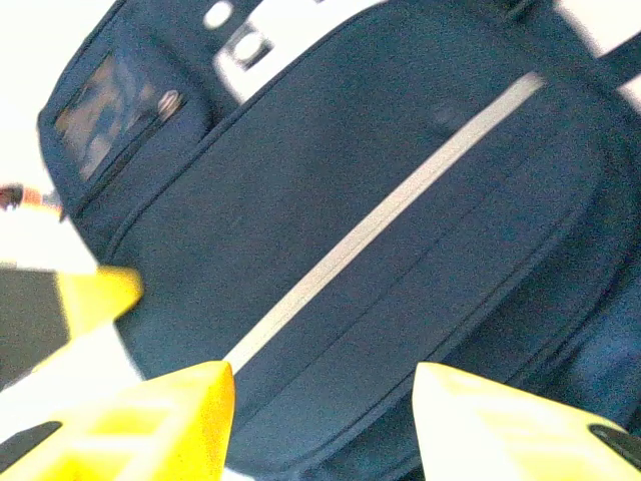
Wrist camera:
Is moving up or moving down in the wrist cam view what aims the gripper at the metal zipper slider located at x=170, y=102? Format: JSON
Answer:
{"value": "up"}
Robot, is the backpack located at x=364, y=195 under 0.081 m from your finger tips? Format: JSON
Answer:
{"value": false}
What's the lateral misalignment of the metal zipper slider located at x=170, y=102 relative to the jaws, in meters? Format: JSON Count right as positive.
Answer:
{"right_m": -0.102}
